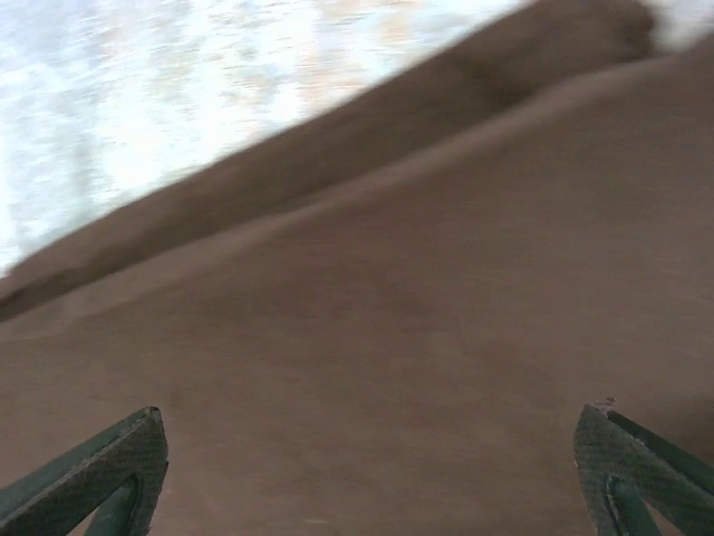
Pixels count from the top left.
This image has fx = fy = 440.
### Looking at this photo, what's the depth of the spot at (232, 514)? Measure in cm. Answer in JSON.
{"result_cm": 18.5}

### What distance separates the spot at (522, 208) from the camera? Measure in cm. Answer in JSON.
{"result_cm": 16.2}

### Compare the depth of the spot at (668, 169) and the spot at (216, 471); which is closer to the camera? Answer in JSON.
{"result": "spot at (668, 169)"}

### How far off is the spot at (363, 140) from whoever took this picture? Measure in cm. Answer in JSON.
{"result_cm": 16.8}

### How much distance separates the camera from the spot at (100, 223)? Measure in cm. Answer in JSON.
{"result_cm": 18.4}

